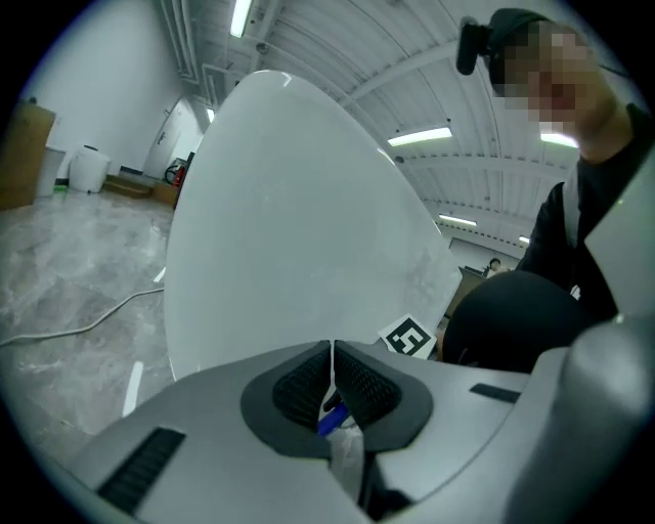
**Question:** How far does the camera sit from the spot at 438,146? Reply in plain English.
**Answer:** The camera depth at the spot at 438,146 is 7.0 feet.

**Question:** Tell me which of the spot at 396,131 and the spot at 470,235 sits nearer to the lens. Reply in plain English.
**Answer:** Comparing the spot at 396,131 and the spot at 470,235, the smaller distance from the camera belongs to the spot at 396,131.

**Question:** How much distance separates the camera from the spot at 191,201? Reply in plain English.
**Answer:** From the lens, the spot at 191,201 is about 0.4 feet away.

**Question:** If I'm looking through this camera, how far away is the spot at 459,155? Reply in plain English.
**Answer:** The spot at 459,155 lies at roughly 6.6 feet from the camera.

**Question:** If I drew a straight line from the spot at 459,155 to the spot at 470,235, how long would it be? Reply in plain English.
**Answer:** The actual distance between the spot at 459,155 and the spot at 470,235 is close to 12.4 feet.

